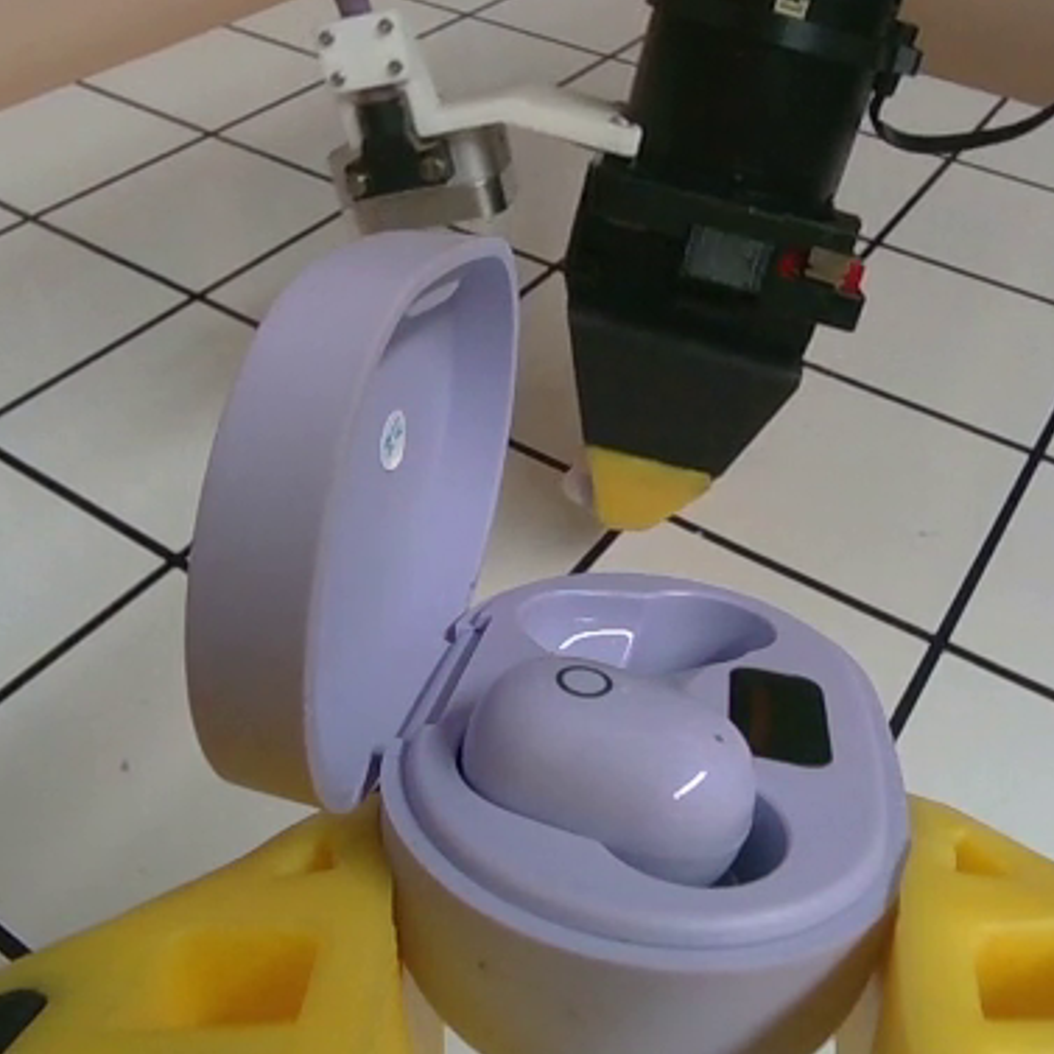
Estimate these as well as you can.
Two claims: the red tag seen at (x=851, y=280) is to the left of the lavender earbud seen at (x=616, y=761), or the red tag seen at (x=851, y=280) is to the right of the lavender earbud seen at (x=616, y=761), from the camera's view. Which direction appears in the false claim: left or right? Left.
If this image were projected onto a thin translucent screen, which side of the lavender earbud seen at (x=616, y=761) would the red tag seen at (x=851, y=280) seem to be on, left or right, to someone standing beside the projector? Right.
